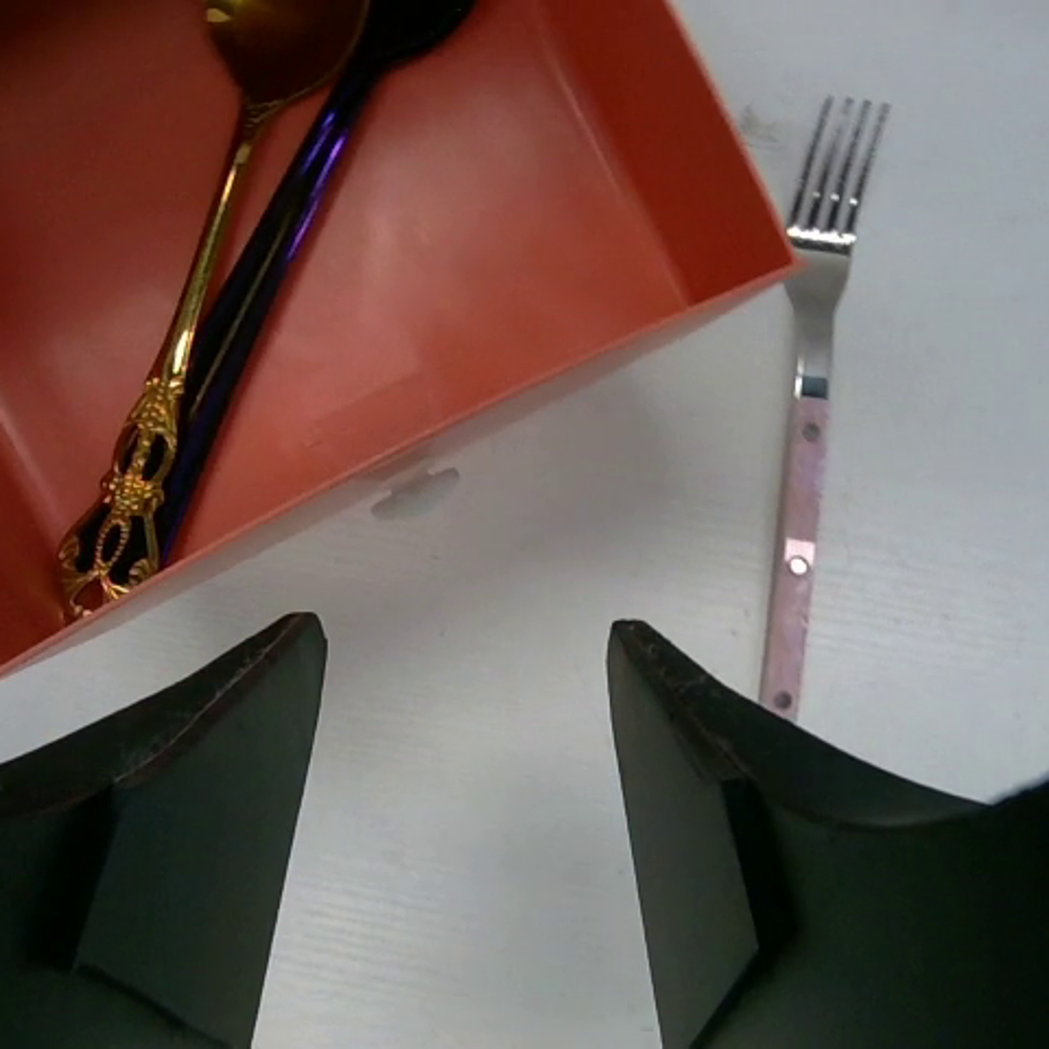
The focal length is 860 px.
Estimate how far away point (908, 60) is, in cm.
30.5
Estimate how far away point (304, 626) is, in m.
0.144
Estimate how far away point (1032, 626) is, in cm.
29.9
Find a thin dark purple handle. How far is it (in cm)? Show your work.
Pixel: (226, 339)
Opposite edges: (166, 486), (343, 77)
Apparent size = √((343 − 166)² + (486 − 77)²) = 446 px
Actual size ≈ 11.4 cm
Depth = focal length × actual size / apparent size = 860 × 11.4 / 446 = 22.0 cm
